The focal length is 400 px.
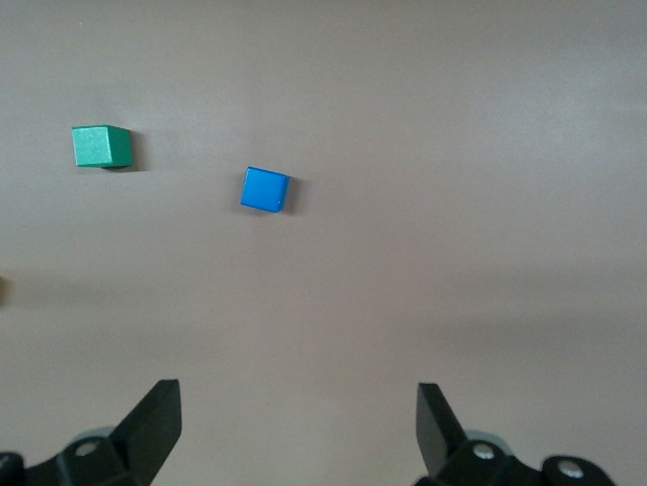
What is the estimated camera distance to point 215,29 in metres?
0.535

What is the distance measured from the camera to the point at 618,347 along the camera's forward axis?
56.4 cm

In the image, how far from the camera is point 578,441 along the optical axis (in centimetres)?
58.8

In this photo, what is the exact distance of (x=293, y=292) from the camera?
580 millimetres

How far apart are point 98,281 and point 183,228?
15.3 centimetres

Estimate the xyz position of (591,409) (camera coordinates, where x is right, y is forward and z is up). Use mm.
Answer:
(394, 579, -244)

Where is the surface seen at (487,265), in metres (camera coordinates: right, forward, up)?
(0.229, 0.559, -0.031)

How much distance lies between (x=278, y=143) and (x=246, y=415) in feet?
1.332

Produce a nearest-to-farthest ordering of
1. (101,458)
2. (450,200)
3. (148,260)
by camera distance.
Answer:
(101,458) → (450,200) → (148,260)

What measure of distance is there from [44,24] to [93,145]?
0.190 metres

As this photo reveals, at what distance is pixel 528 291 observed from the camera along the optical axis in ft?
1.839

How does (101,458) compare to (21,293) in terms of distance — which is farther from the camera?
(21,293)

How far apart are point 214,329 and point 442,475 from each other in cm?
53.7

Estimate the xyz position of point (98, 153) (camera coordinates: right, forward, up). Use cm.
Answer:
(-28.8, 51.7, 11.4)

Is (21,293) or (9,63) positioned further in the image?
(21,293)

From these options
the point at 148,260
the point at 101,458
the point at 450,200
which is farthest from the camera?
the point at 148,260

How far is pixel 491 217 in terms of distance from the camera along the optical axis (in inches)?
21.63

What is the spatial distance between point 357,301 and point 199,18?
1.441ft

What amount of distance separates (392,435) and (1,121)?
0.722 meters

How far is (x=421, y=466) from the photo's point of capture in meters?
0.608

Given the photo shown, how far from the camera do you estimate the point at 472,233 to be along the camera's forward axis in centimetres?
55.4

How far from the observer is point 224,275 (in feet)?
1.908
